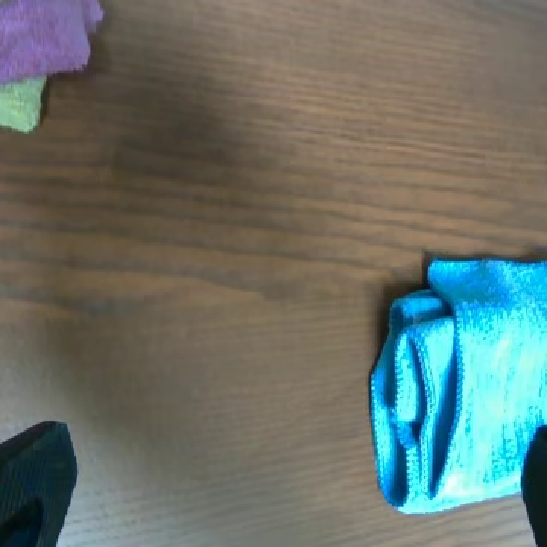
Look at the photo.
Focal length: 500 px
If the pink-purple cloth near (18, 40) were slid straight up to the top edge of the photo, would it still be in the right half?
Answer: no
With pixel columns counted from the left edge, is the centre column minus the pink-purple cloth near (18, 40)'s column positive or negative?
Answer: positive
